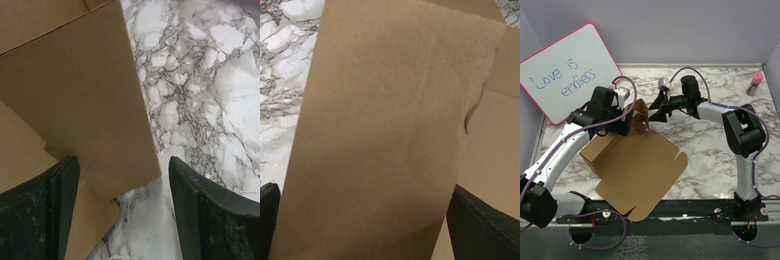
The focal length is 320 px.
distance camera to the paper box at <378, 154>	0.114 m
camera depth of the spot at <396, 91>	0.111 m
the spot at <279, 74> distance to camera	0.287 m
the spot at <443, 202> depth (from camera)	0.118 m
measured distance the paper box at <378, 154> to the spot at <492, 183>	0.240 m
the spot at <492, 182> distance from the spot at <396, 91>	0.245 m
